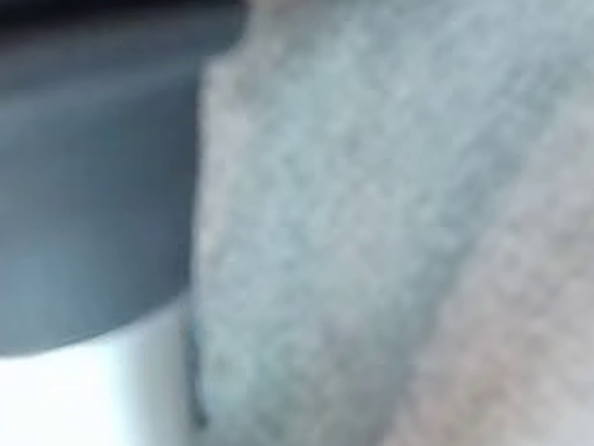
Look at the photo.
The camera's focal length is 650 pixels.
The distance from the camera to point <144, 52> is 6.1 cm.
Point <144, 52> and point <138, 161> sit about 1.2 cm from each other.
The real-world distance between point <69, 359> and point <11, 352> is approximately 0.7 cm.
The range from the camera to point <69, 359> is 7.2 cm.
Relative to the camera, point <138, 161> sits at a depth of 6.8 cm.
In this image, the depth of point <91, 56> is roughly 5.9 cm.
The distance from the camera to point <11, 352> is 7.1 cm.
